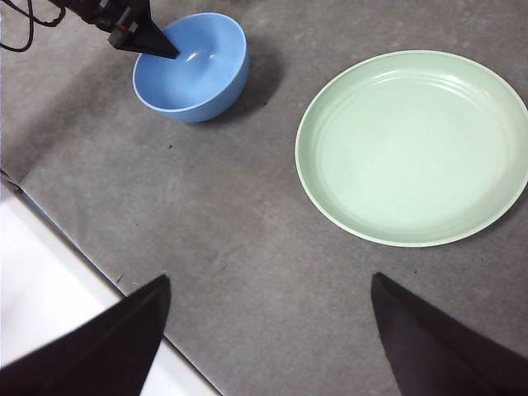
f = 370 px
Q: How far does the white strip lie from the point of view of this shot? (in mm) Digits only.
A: 404
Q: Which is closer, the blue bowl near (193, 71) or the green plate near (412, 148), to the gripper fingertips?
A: green plate
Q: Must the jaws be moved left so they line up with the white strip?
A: Yes.
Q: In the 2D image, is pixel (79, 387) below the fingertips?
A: Yes.
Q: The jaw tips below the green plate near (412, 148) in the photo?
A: Yes.
